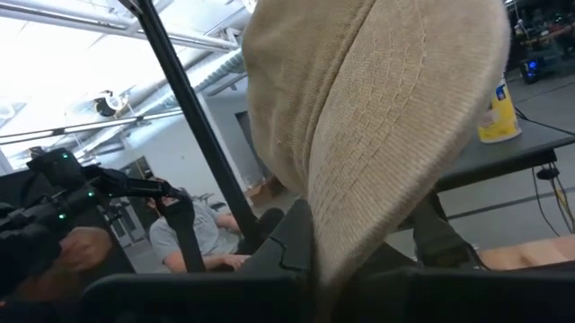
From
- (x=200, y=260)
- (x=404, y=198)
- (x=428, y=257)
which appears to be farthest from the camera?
(x=200, y=260)

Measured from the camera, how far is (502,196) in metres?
2.504

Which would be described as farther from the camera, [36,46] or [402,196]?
[36,46]

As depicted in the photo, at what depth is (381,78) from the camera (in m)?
0.082

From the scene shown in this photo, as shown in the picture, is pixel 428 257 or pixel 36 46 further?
pixel 36 46

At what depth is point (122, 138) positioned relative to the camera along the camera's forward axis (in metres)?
4.689

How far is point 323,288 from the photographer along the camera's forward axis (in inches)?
2.79

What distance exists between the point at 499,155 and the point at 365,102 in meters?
0.945

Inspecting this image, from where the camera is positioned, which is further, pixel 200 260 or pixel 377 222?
pixel 200 260

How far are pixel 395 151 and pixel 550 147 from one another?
0.973 meters

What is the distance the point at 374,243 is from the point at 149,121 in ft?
17.290

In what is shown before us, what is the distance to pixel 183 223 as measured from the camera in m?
0.791

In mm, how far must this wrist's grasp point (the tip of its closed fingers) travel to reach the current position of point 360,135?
40

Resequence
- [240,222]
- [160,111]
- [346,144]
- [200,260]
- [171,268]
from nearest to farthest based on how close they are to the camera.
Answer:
[346,144], [240,222], [200,260], [171,268], [160,111]

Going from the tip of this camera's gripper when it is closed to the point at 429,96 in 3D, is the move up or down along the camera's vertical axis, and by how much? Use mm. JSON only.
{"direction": "up", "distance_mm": 34}

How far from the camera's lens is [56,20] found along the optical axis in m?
2.428

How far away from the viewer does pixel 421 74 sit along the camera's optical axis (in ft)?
0.233

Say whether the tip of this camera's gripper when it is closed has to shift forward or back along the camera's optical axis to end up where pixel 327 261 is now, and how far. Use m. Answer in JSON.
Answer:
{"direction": "back", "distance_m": 0.036}

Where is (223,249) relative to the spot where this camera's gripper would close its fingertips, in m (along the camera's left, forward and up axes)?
(0.446, 1.933, -0.591)

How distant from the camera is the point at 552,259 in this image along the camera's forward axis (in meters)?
0.574

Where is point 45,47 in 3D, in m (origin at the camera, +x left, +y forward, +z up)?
(2.336, 2.808, 1.134)

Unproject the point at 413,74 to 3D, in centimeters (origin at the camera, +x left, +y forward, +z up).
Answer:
(-3.2, 7.3, 2.2)

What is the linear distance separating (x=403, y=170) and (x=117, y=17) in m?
3.634

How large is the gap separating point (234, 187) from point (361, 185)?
596 mm

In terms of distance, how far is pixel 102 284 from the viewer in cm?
3.5

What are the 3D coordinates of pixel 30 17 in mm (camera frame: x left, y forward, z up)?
(1999, 2265, 1145)
